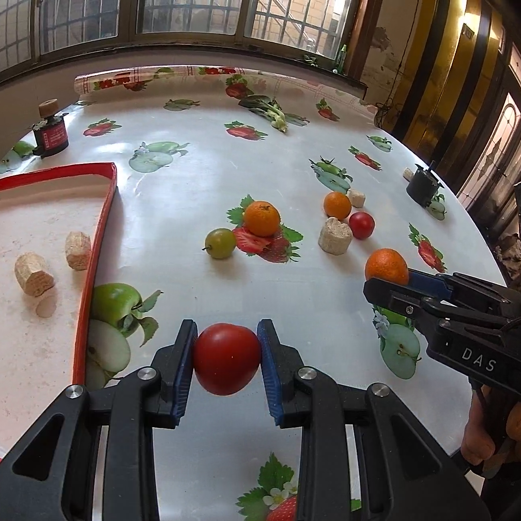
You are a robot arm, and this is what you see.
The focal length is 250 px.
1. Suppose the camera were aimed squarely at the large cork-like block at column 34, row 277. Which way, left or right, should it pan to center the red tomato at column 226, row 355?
right
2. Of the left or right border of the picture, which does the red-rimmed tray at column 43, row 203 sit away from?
right
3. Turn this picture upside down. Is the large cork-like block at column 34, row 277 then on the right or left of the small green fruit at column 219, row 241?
right
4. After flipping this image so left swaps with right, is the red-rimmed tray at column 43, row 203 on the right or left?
right
